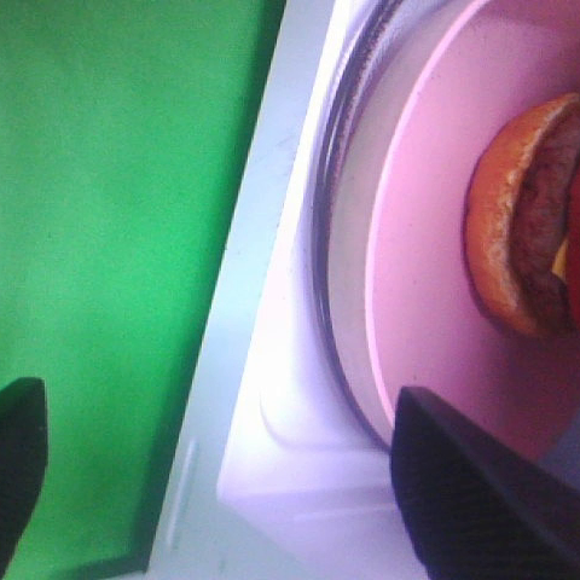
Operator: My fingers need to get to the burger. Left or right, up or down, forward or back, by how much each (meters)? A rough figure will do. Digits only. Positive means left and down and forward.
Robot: (-0.12, -0.01, 0.11)
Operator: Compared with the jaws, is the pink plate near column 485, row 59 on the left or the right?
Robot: right
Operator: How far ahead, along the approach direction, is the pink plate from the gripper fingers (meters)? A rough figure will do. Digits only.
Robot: 0.15
